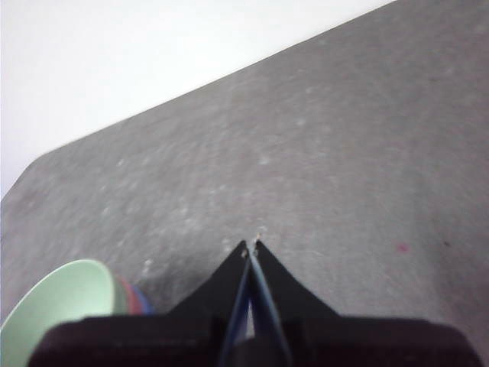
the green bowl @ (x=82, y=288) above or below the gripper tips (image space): Below
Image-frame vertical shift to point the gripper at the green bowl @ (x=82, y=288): Down
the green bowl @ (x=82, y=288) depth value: 35.2 cm
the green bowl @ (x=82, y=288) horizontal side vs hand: Left
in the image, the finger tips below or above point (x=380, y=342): Above
